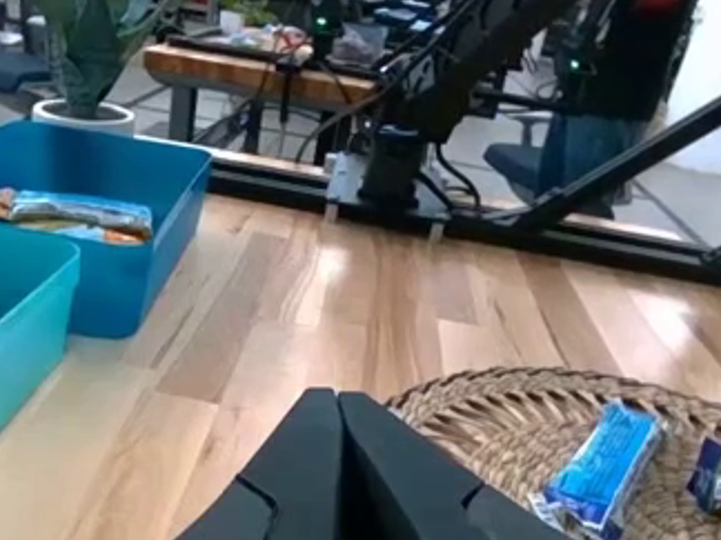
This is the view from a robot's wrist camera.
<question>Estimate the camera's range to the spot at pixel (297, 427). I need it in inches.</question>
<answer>3.4 in</answer>
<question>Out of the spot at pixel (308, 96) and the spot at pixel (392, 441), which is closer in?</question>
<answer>The spot at pixel (392, 441)</answer>
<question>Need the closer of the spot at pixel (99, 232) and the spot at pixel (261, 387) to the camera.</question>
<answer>The spot at pixel (261, 387)</answer>
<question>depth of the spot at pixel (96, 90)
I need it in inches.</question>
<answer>26.9 in</answer>
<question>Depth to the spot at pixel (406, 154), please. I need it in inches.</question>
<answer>29.2 in</answer>
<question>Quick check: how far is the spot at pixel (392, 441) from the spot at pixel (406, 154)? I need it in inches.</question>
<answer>26.5 in</answer>
